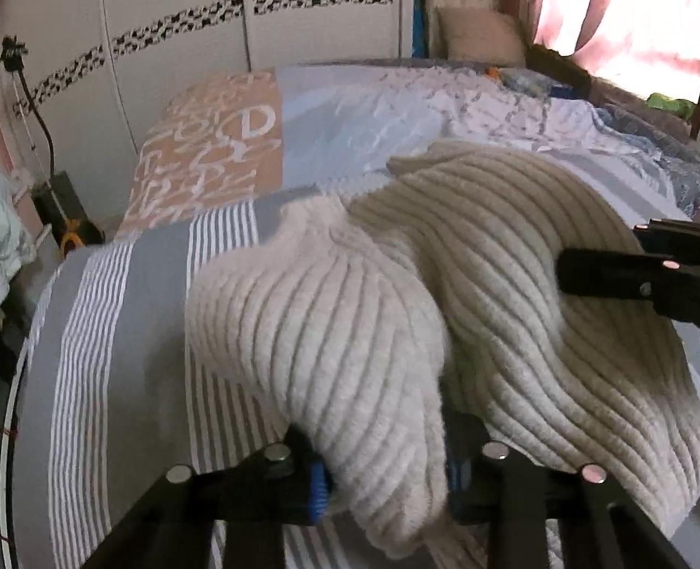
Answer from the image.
<question>What's the distance from my viewpoint to point (555,137), in inches?</question>
<answer>The estimated depth of point (555,137) from the camera is 37.7 inches.</answer>
<question>Any idea how far point (555,137) is from point (293,26), in inches?</question>
<answer>The direct distance between point (555,137) and point (293,26) works out to 67.5 inches.</answer>
<question>Estimate the camera's range to point (642,461). (in inches)</question>
<answer>Measured from the camera, point (642,461) is 3.0 inches away.</answer>
<question>Compute the depth of point (657,382) in camera coordinates. (in inches)</question>
<answer>The depth of point (657,382) is 3.6 inches.</answer>
<question>For this image, determine the depth of point (215,490). (in inches)</question>
<answer>From the lens, point (215,490) is about 2.6 inches away.</answer>
